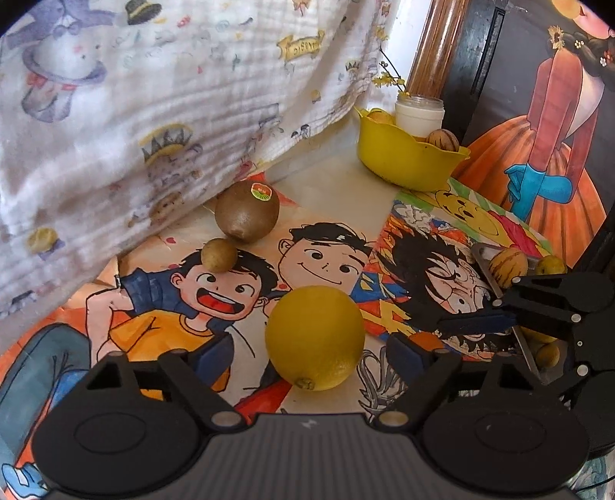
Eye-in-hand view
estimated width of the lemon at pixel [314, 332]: 5.0 centimeters.
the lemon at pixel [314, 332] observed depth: 12.9 centimeters.
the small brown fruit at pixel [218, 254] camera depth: 20.1 centimeters.
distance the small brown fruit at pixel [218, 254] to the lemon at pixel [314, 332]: 10.7 centimeters.
